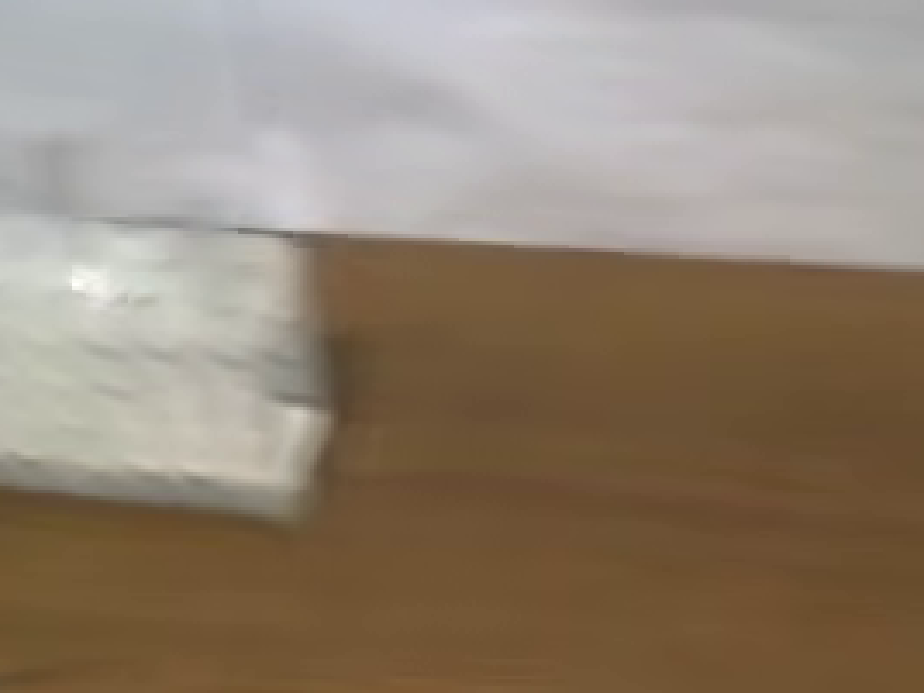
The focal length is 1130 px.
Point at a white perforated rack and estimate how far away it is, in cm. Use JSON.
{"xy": [12, 349], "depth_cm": 38.3}
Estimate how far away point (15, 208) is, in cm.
56.7
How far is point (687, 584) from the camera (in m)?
0.410
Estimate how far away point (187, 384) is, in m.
0.388
